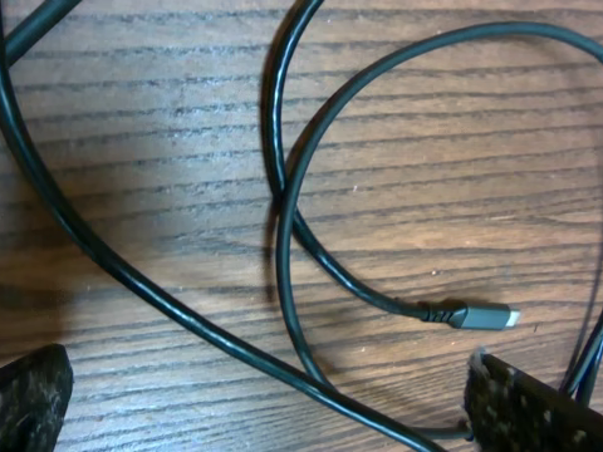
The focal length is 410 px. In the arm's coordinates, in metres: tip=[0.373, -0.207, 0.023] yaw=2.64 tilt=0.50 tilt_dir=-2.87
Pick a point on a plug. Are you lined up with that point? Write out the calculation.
Plug: pixel (466, 314)
Where the gripper would land: (247, 343)
Offset right in the picture ~ 0.085 m
Offset up in the picture ~ -0.003 m
Picture right, in the arm's axes = (cos(yaw), sin(yaw)) = (cos(2.64), sin(2.64)) = (-0.877, 0.481)
Picture up, in the arm's axes = (-sin(yaw), cos(yaw)) = (-0.481, -0.877)
Move = offset right * picture right + offset up * picture up = 0.085 * (-0.877, 0.481) + (-0.003) * (-0.481, -0.877) = (-0.073, 0.044) m
New position = tip + move = (0.373, -0.207) + (-0.073, 0.044) = (0.300, -0.163) m
Distance to move = sqrt((-0.073)**2 + 0.044**2) = 0.085 m
Lined up (within 0.02 m)? 0.085 >= 0.02, so no
